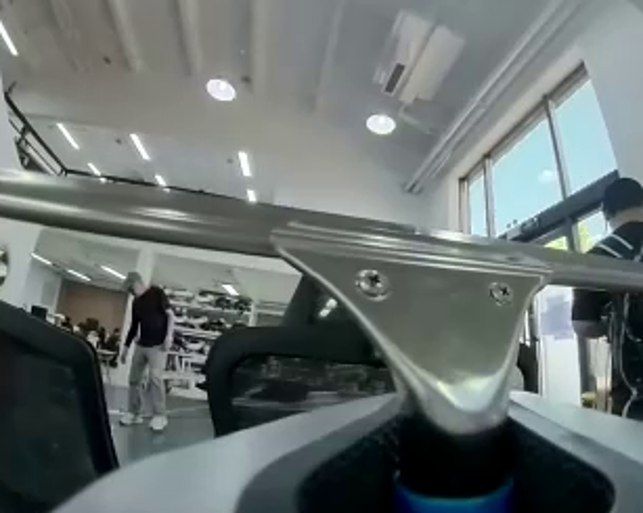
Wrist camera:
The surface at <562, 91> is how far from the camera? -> about 2.98 meters
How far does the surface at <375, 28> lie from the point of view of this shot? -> about 4.18 meters
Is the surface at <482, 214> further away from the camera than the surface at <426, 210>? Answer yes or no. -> no
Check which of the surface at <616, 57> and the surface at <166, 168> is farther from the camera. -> the surface at <166, 168>
